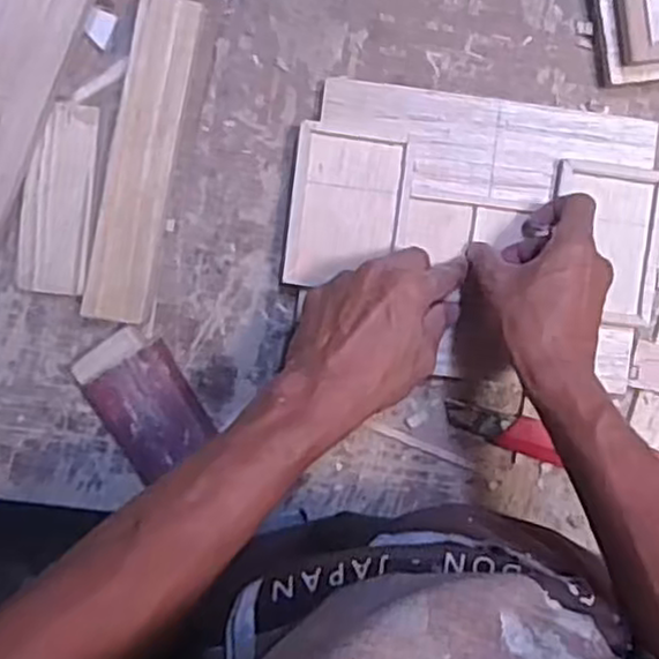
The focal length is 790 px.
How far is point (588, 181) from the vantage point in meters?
0.54

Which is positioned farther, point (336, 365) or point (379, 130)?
point (379, 130)

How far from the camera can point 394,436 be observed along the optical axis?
0.60 metres

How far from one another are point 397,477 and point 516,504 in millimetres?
91

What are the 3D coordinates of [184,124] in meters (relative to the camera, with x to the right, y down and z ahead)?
(-0.098, -0.146, 0.568)

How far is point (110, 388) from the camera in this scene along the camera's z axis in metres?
0.59

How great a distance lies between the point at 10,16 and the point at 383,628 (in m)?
0.44

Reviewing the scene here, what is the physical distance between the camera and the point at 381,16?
55.7 centimetres

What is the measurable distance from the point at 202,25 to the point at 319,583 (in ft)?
1.25

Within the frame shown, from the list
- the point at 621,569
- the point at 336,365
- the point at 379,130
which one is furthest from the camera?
the point at 379,130

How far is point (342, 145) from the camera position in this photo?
55.2 cm

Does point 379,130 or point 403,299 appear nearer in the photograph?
point 403,299

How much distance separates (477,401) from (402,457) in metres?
0.07

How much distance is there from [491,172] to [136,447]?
31.2 cm

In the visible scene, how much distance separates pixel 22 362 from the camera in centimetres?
61.2

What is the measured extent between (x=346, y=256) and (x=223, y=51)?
172mm

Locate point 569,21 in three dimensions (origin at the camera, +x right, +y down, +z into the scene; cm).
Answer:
(17.7, -22.7, 54.3)

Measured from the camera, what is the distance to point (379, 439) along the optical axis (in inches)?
23.74

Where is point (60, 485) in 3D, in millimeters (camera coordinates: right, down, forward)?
(-184, 106, 623)

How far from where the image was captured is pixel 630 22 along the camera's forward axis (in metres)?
0.51

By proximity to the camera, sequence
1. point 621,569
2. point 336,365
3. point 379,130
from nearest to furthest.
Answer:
point 621,569, point 336,365, point 379,130

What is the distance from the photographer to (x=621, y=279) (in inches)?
21.51
